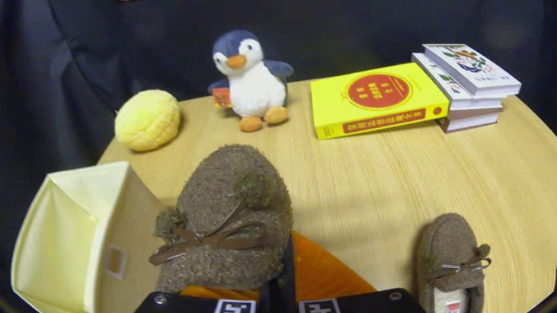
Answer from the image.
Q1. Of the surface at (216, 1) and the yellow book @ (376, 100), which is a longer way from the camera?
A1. the surface at (216, 1)

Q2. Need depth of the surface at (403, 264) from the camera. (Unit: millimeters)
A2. 264 millimeters

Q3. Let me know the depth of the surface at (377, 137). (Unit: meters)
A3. 0.43 meters

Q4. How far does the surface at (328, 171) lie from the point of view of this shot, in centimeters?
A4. 40 centimeters

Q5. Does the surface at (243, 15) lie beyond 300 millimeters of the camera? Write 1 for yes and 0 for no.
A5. 1

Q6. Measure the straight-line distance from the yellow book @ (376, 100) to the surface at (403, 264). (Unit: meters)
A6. 0.33 meters

